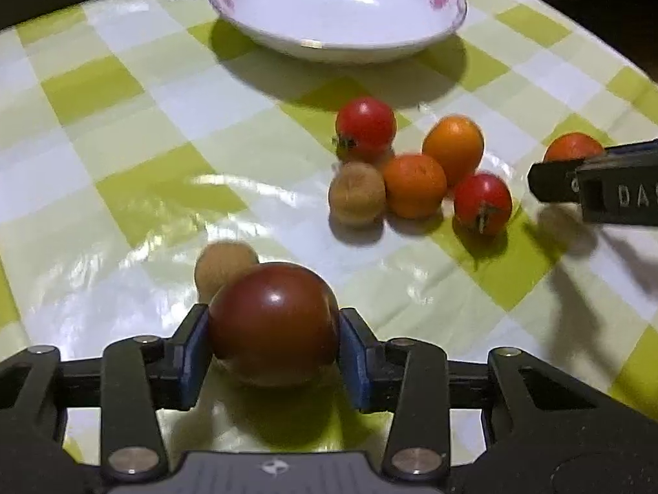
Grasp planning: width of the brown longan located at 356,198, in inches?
1.0 inches
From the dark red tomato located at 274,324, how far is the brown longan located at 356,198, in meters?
0.086 meters
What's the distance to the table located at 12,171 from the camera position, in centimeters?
22.4 centimeters
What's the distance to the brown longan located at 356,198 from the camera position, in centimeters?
19.6 centimeters
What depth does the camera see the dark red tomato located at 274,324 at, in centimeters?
12.5 centimeters
